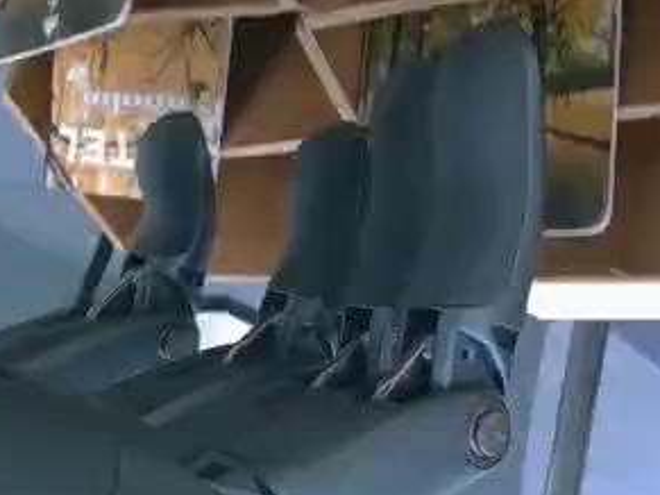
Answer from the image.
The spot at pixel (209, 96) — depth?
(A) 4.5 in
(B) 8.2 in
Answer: B
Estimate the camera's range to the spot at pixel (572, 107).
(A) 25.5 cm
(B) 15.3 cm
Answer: B
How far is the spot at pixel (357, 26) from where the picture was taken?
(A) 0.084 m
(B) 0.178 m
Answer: B
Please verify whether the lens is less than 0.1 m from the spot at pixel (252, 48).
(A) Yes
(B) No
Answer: B
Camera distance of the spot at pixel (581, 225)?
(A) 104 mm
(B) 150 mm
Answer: B
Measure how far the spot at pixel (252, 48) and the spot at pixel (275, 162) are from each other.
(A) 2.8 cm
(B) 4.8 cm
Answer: A
